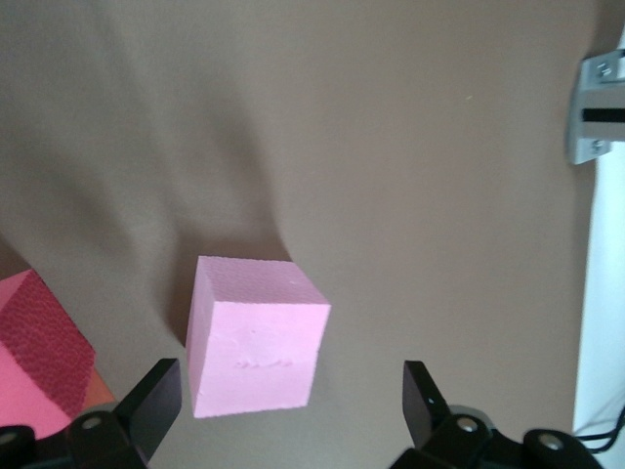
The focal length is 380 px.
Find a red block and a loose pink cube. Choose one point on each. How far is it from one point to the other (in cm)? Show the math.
Red block: at (43, 337), depth ≈ 16.8 cm
Loose pink cube: at (255, 335), depth ≈ 18.0 cm
Difference in the image plane ≈ 9.3 cm
Depth difference = 18.0 − 16.8 = 1.2 cm
Straight-line distance = √(difference in the image plane² + depth difference²) = √(9.3² + 1.2²) = 9.4 cm
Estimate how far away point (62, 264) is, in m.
0.192
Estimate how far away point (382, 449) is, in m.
0.333
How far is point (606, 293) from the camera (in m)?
0.398
